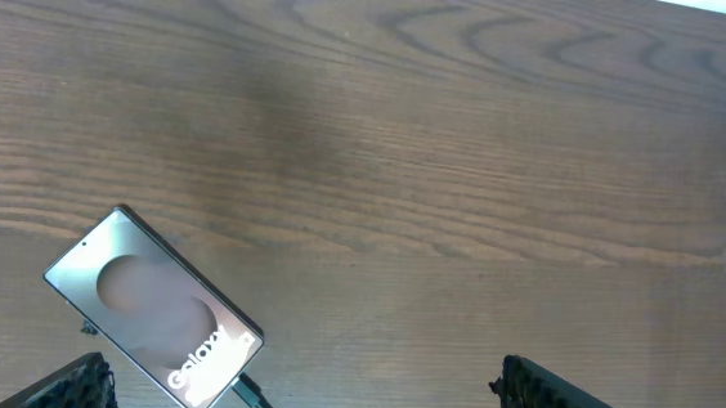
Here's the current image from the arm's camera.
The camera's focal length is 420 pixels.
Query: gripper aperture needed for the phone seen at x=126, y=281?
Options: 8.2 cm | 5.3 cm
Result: 8.2 cm
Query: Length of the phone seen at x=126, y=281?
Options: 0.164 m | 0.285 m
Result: 0.164 m
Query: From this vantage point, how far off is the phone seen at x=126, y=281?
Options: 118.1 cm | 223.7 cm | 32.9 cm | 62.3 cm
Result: 32.9 cm
